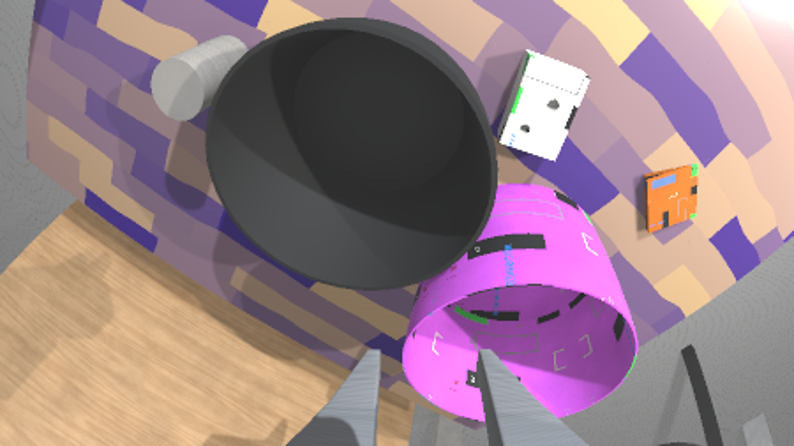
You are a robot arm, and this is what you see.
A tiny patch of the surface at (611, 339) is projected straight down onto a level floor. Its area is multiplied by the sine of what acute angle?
approximately 2 deg

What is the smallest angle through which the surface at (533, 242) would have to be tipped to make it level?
approximately 88 deg

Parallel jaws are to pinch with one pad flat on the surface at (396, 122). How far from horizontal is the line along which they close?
approximately 90 deg

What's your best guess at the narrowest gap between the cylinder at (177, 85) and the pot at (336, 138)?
approximately 0.023 m

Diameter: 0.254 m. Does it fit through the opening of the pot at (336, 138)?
no

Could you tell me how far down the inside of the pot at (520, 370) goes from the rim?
approximately 0.111 m

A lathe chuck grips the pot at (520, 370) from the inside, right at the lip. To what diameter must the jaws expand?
approximately 0.162 m

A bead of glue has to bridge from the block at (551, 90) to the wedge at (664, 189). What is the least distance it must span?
approximately 0.083 m

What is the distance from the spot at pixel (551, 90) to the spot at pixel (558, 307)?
approximately 0.216 m

